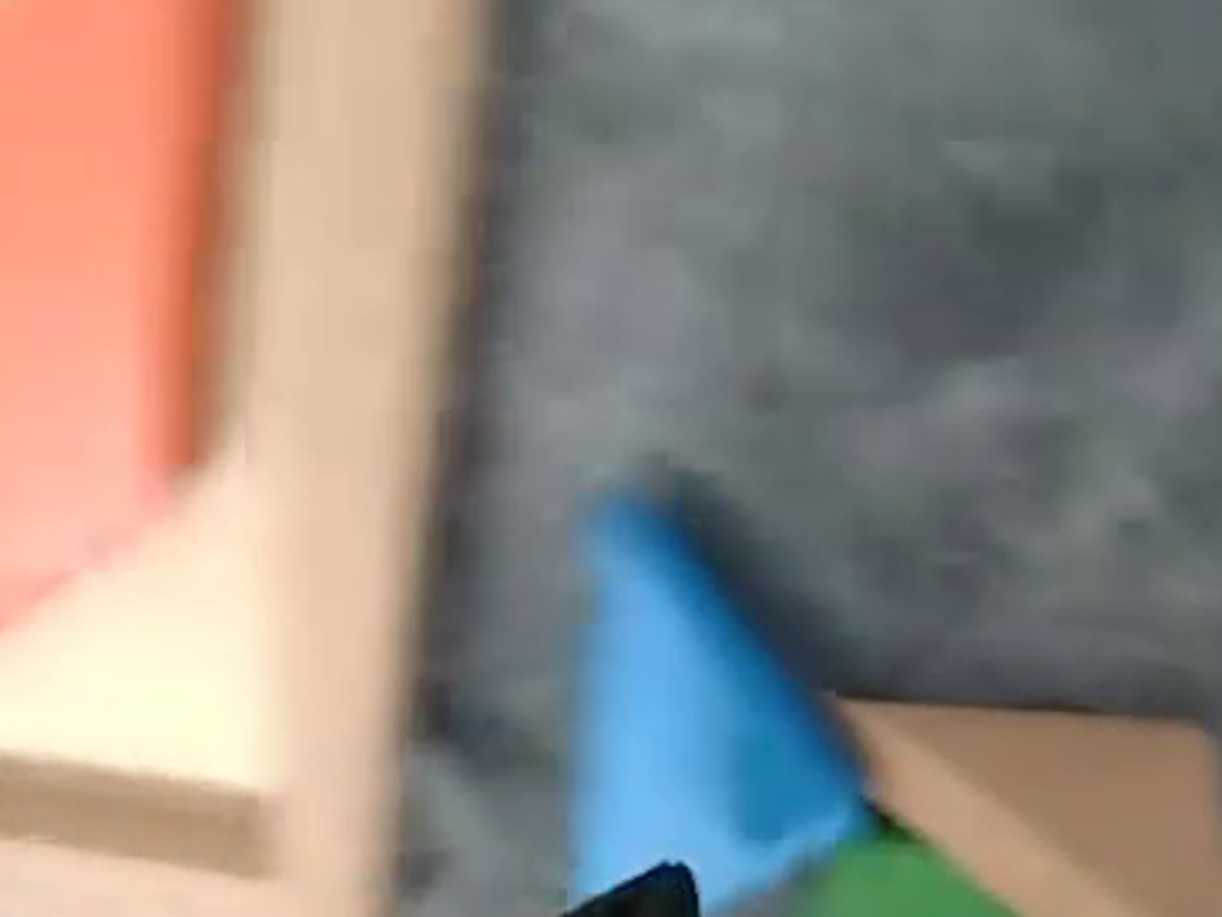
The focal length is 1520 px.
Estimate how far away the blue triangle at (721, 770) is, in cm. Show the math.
Physical size ≈ 3.2 cm
Edge pixels: (721, 569), (721, 908)
Size in the image = 908 − 569 = 339 px
Depth = focal length × physical size ÷ size in the image = 1520 × 3.2 ÷ 339 = 14.3 cm
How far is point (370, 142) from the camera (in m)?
0.12
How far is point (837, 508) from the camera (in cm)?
13.5
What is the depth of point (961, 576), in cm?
13.7
